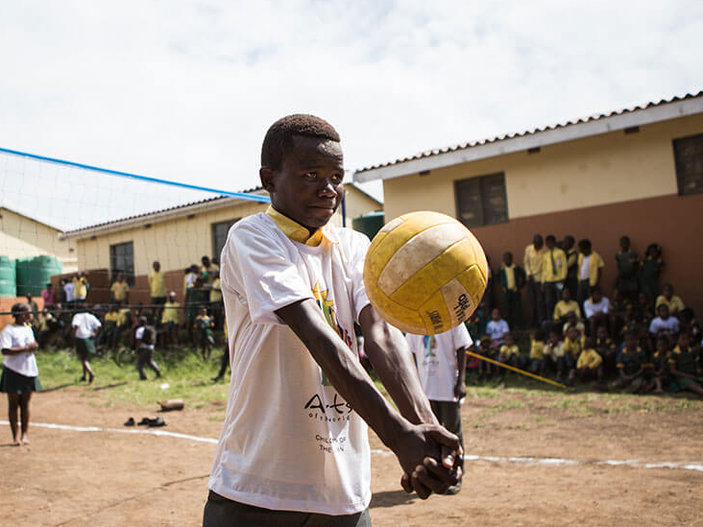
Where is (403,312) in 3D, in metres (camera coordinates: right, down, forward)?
(0.15, 0.14, 1.99)

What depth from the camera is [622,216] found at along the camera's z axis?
12734 mm

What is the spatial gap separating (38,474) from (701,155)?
37.6ft

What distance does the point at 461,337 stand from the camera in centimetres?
596

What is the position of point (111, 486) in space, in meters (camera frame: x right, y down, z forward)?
(-2.26, 2.11, 6.25)

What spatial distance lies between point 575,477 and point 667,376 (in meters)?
4.86

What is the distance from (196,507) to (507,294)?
904 cm

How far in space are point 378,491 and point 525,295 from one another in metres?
8.53

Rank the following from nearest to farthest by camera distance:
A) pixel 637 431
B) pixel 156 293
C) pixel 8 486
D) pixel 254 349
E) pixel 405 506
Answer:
1. pixel 254 349
2. pixel 405 506
3. pixel 8 486
4. pixel 637 431
5. pixel 156 293

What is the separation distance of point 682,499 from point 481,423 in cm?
376

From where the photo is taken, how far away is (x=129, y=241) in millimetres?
20493

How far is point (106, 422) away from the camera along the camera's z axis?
394 inches

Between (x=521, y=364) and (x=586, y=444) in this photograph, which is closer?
(x=586, y=444)

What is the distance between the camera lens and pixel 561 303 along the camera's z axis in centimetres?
1215

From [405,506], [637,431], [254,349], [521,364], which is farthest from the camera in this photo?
[521,364]

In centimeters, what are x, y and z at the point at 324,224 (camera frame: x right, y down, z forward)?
(-9, -12, 208)

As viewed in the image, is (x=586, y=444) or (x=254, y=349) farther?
(x=586, y=444)

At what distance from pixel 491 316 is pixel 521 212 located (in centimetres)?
227

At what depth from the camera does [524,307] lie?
44.6ft

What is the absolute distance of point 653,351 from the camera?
10.7 meters

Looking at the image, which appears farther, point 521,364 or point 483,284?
point 521,364

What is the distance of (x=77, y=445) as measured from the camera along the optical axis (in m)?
8.28

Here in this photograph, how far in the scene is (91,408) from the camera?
11379 millimetres
